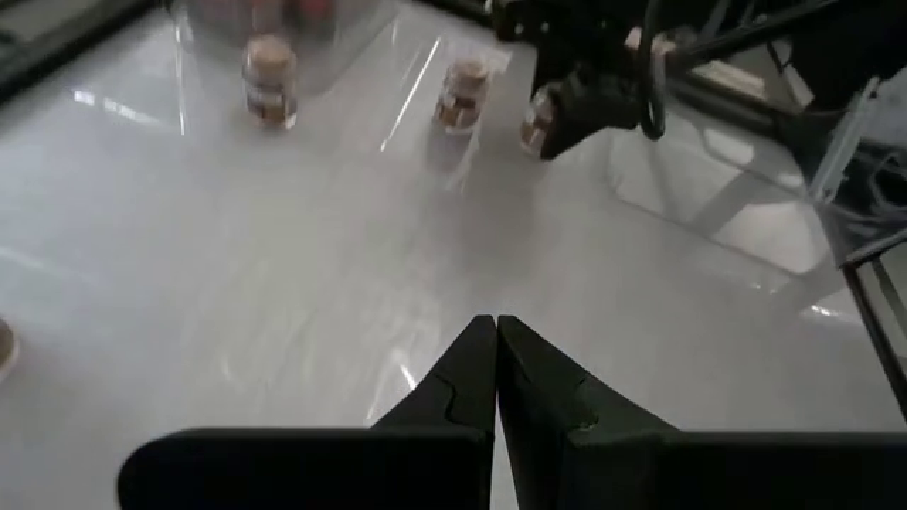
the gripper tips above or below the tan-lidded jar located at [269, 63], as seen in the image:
below
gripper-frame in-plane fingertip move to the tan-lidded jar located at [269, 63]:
15 cm to the left and 8 cm up
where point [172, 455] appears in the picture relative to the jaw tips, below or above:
below
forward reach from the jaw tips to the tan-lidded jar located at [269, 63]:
27 cm
